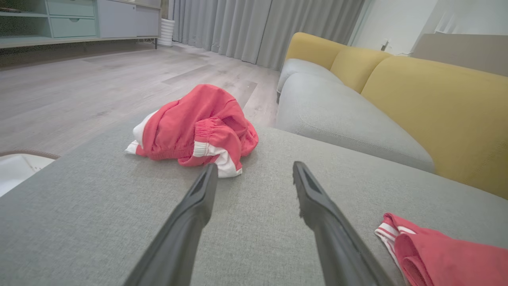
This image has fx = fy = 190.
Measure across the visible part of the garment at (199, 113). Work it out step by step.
Physical span ≈ 11.5 cm
Edges: (186, 166), (208, 84)
Apparent span = √((208 - 186)² + (166 - 84)²) = 85 px
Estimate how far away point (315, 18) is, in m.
3.174
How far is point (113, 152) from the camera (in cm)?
27.9
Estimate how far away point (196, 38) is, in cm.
353.8
